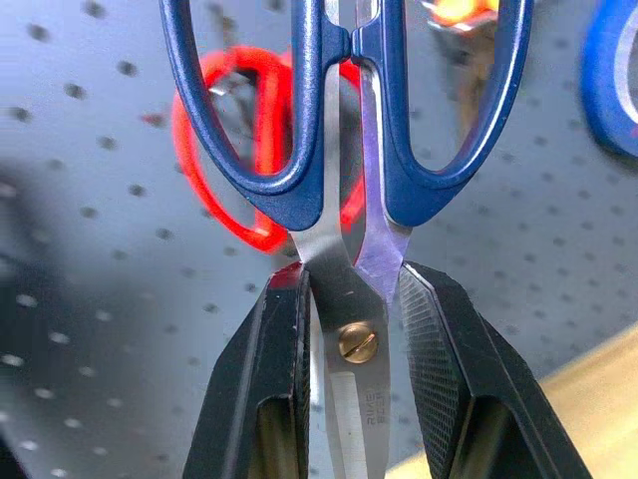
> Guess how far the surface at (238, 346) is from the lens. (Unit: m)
Approximately 0.070 meters.
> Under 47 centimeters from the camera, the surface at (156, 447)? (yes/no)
Yes
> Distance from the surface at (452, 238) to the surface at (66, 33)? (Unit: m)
0.223 meters
